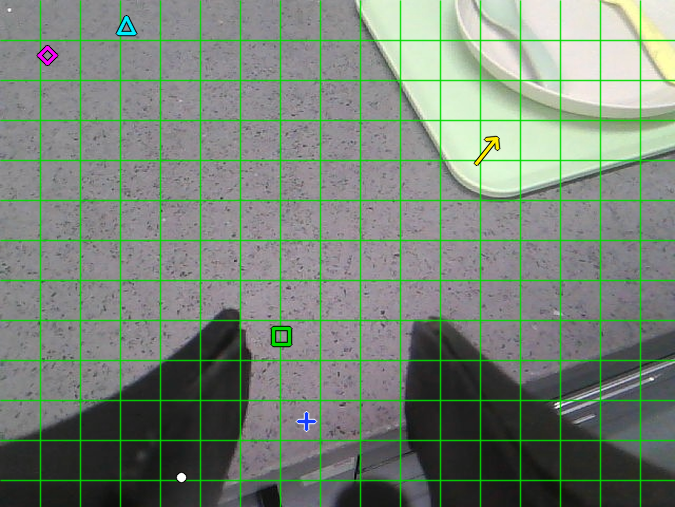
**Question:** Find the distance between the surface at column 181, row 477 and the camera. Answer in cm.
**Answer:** About 7.9 centimeters

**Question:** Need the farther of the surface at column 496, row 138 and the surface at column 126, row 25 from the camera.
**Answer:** The surface at column 126, row 25

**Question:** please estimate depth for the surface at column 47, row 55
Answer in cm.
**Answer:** About 44.7 centimeters

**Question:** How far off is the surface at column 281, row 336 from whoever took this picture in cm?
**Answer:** About 30.5 centimeters

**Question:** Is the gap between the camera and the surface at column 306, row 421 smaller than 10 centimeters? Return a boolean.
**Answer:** False

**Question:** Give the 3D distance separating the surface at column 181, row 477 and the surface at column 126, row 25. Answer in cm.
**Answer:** About 47.7 centimeters

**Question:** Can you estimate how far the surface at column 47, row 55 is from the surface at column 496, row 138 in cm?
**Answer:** About 38.0 centimeters

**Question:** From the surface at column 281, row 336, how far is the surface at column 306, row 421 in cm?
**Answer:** About 5.1 centimeters

